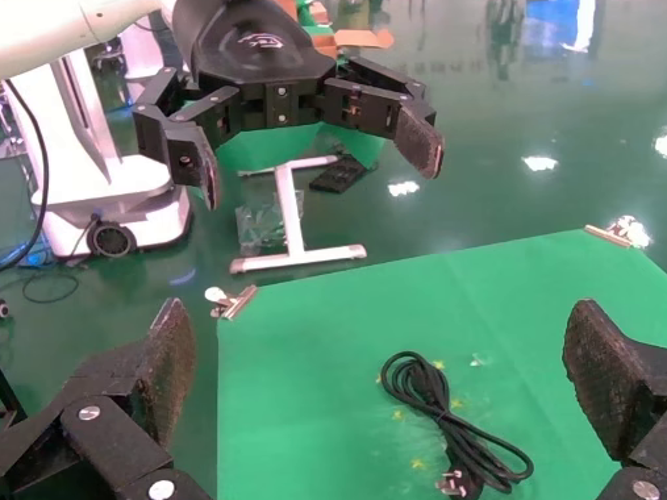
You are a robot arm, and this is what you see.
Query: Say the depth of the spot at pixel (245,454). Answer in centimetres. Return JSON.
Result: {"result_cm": 54.9}
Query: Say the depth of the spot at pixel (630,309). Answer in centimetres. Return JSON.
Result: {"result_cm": 70.9}
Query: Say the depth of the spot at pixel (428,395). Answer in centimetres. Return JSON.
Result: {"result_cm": 59.2}
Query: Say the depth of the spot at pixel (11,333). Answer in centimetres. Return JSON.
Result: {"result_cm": 189.0}
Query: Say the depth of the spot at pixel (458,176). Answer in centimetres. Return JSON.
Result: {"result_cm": 239.0}
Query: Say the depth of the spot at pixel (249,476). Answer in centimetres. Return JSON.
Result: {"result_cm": 52.7}
